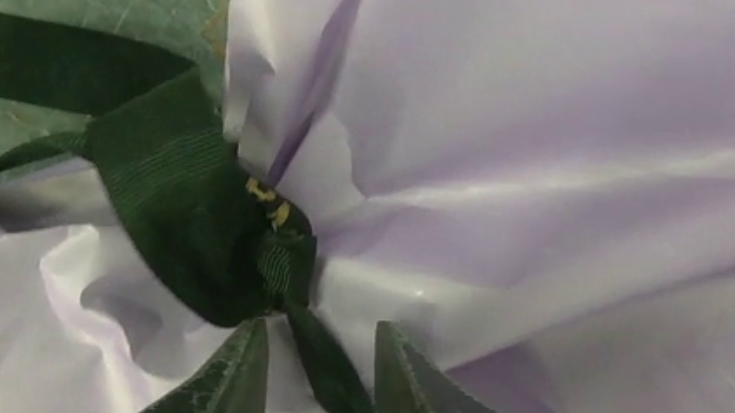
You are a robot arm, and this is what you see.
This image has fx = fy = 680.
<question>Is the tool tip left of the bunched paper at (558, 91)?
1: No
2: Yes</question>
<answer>2</answer>
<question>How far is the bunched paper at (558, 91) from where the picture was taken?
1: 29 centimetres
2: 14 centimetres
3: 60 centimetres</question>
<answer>2</answer>
